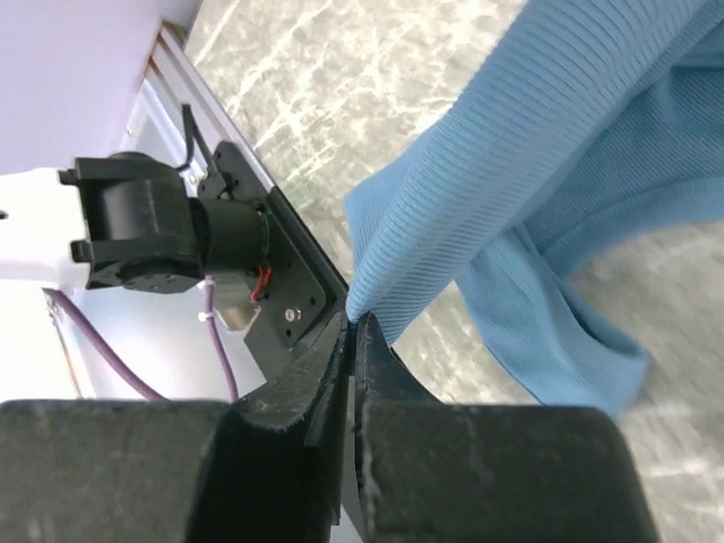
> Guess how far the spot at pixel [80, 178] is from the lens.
0.265 meters
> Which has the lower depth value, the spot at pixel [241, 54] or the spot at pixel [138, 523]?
the spot at pixel [138, 523]
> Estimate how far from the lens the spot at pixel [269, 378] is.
0.393 meters
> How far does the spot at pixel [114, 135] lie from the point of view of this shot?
0.561 meters
